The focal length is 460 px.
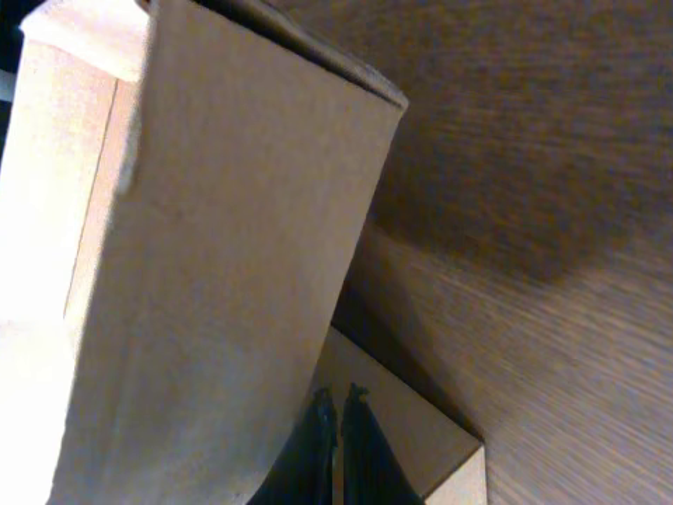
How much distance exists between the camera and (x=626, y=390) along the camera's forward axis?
0.086 metres

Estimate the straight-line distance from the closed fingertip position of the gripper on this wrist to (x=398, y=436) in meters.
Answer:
0.046

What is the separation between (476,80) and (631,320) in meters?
0.050

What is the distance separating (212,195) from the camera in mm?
63

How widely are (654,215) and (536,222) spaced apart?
0.021m

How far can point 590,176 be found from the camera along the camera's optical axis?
2.82 inches

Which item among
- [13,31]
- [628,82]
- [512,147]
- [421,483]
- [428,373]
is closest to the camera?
[628,82]

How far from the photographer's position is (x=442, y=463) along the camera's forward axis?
12.7cm

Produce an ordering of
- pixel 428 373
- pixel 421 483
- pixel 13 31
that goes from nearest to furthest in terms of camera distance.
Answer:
1. pixel 421 483
2. pixel 428 373
3. pixel 13 31

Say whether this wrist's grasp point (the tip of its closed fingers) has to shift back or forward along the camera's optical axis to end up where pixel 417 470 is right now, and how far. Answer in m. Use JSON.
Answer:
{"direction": "forward", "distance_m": 0.028}

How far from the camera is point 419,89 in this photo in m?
0.093

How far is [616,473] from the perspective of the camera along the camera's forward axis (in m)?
0.100

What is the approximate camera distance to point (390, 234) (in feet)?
0.422

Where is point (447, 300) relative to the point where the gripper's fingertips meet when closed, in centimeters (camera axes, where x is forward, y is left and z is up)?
(2.6, -2.9, 2.2)

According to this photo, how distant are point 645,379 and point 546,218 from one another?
34mm

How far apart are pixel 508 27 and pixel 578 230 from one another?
0.036 meters

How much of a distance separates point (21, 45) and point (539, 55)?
11.18 inches

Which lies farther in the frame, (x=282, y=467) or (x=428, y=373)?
(x=428, y=373)

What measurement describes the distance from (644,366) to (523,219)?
34 millimetres

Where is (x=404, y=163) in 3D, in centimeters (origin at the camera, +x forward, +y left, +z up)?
(10.9, -1.6, 2.1)

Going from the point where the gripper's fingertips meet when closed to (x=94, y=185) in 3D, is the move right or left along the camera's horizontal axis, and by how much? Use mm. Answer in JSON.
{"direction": "left", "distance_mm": 118}

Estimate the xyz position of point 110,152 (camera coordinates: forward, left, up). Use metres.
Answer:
(0.219, 0.109, 0.048)

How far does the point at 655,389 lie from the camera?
81mm

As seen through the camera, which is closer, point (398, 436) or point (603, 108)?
point (603, 108)

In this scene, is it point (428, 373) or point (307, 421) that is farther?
point (428, 373)

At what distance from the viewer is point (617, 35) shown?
0.059 meters

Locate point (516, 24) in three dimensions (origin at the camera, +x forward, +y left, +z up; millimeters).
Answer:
(70, -28, 35)
